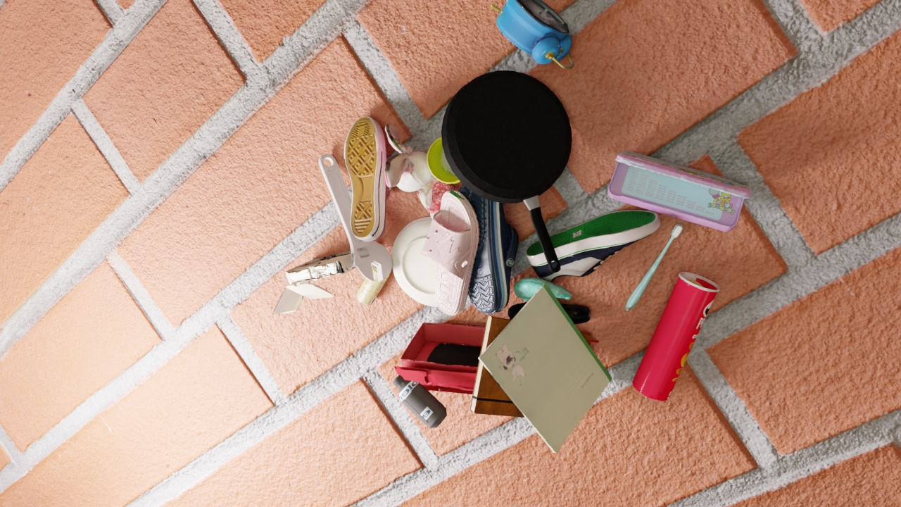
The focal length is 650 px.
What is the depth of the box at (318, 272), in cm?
125.6
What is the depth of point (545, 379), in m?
1.122
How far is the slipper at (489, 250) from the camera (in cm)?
117.8
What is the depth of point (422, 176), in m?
1.130
